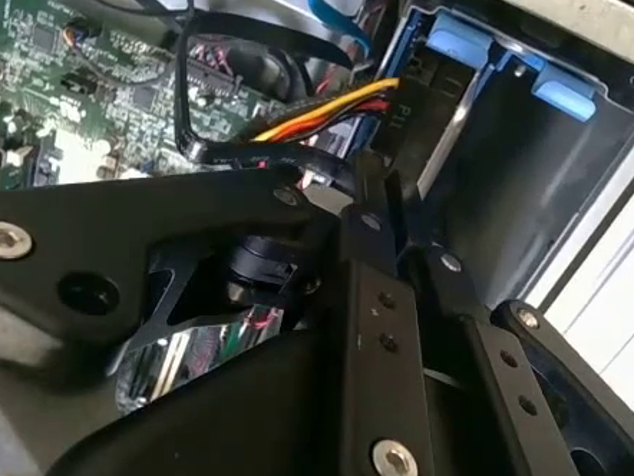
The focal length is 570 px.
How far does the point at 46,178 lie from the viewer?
344 millimetres

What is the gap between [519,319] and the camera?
0.111m

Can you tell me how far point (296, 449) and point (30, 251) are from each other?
1.63 inches

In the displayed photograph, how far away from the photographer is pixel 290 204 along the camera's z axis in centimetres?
11.1

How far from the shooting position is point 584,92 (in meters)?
0.143

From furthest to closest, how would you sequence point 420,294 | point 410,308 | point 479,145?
point 479,145, point 420,294, point 410,308

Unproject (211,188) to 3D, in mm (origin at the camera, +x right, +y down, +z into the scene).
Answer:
(-19, -9, 103)

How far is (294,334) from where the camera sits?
89 mm

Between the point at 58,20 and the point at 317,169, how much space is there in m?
0.228

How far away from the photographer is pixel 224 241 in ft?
0.329

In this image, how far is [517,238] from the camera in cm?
19.9

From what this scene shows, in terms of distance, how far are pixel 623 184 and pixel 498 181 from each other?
0.094m

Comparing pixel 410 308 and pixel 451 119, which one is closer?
pixel 410 308

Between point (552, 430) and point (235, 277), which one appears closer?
point (552, 430)

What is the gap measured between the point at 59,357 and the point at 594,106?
0.134 metres

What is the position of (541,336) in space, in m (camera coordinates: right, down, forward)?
(0.044, 0.019, 0.108)

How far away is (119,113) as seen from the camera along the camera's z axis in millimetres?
317
